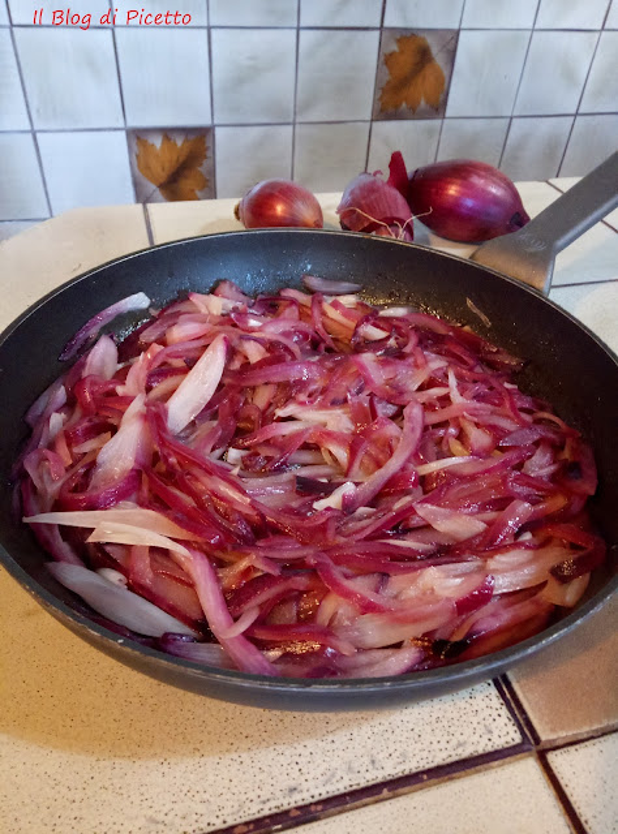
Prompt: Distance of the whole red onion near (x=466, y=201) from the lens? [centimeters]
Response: 65.1 centimeters

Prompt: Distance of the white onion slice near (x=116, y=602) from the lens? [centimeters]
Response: 40.6 centimeters

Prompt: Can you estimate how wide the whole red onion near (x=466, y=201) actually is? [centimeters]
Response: 5.3 centimeters

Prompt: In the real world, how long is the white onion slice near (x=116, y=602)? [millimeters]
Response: 66 millimeters

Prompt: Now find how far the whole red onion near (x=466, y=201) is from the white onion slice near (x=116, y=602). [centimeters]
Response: 37.3 centimeters

